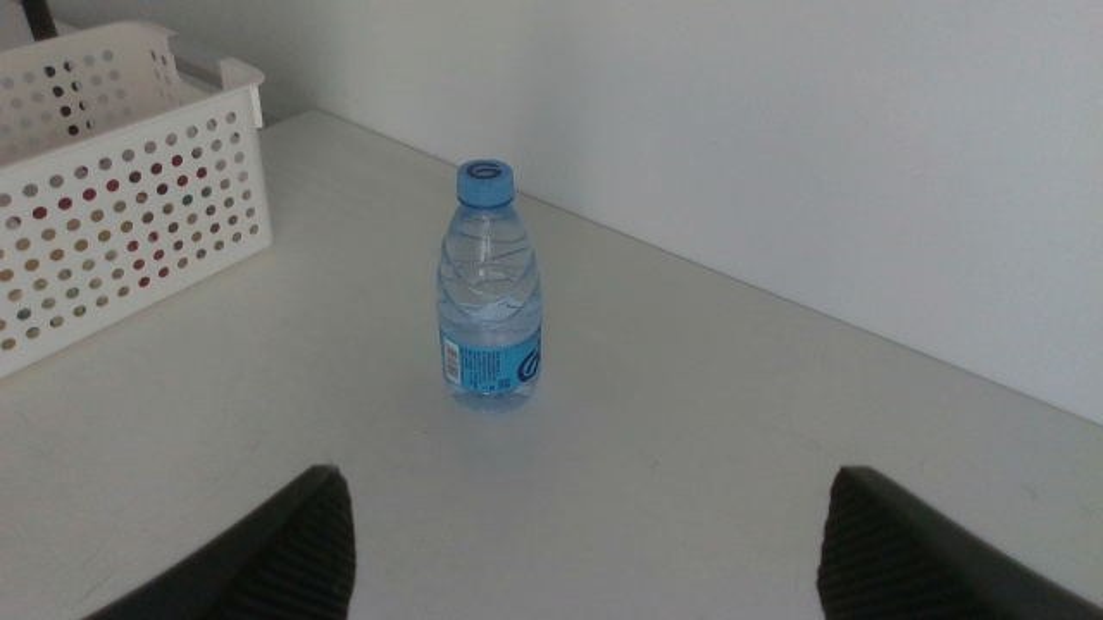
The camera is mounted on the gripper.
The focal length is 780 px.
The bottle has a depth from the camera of 17 inches.
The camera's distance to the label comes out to 19 inches.
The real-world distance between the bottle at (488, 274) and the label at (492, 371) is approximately 3 inches.
